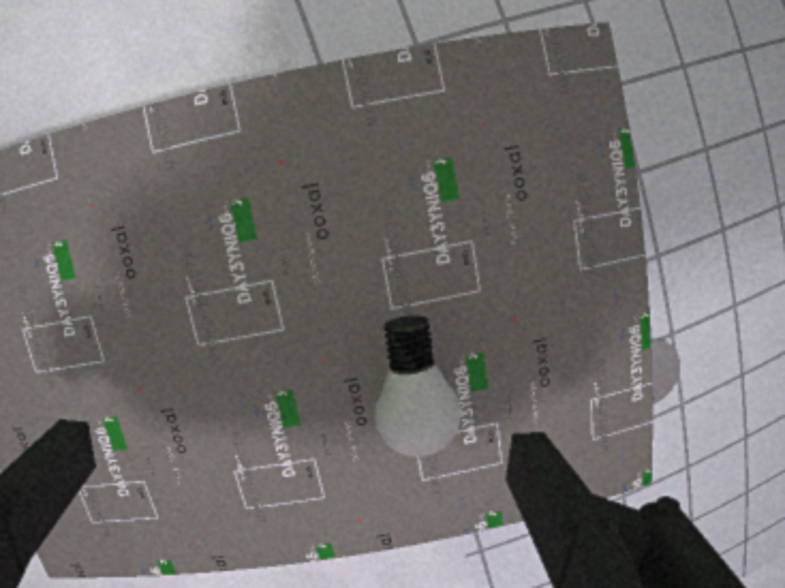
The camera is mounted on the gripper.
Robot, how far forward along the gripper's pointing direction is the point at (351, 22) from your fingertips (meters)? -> About 0.069m.
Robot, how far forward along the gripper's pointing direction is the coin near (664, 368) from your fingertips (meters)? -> About 0.063m.
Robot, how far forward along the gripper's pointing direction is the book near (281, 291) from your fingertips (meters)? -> About 0.039m.
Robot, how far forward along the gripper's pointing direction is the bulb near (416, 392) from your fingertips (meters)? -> About 0.019m.
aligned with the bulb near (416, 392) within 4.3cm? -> Yes.
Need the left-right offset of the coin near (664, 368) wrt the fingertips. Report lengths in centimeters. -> 12.6cm to the right.
